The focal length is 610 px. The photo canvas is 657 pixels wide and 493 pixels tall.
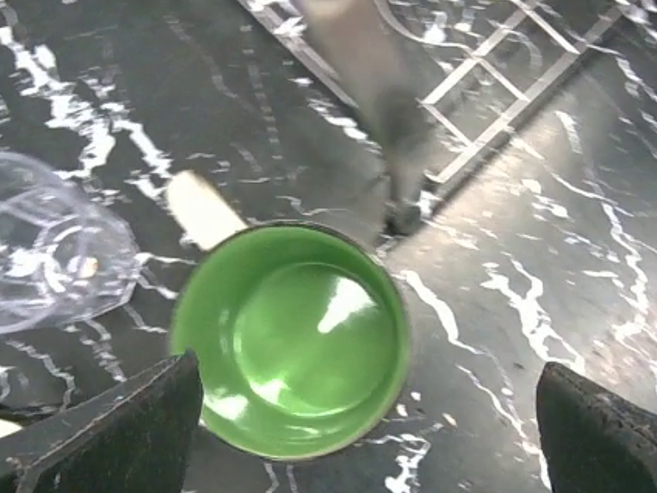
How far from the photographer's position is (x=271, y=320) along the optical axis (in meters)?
0.35

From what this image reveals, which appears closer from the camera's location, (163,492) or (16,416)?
(163,492)

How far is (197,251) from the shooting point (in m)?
0.37

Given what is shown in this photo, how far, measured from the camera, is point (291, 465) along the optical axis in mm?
348

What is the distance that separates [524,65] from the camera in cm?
36.9

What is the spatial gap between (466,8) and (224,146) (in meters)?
0.17

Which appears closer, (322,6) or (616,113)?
(322,6)

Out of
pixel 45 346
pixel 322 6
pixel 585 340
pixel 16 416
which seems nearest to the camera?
pixel 322 6

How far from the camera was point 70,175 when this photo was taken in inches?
15.09

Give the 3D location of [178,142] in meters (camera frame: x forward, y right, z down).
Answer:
(0.380, -0.090, -0.062)

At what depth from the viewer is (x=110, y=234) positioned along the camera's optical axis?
37.5 cm

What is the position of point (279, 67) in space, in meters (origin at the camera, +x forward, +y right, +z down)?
(0.382, -0.029, -0.108)

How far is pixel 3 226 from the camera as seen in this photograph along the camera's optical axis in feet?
1.24

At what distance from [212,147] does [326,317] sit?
12.4 centimetres

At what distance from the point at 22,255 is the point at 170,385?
0.29 metres

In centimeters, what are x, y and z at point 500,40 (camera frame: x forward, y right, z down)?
(37.3, 10.5, -12.5)

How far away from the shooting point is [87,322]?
0.37m

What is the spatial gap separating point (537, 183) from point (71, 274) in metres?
0.28

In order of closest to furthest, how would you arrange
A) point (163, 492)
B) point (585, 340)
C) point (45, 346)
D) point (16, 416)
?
point (163, 492) → point (16, 416) → point (585, 340) → point (45, 346)

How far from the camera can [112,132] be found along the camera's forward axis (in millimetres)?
385

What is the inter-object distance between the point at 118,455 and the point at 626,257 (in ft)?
1.07

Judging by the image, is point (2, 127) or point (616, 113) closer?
point (616, 113)

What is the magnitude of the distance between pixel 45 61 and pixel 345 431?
300mm
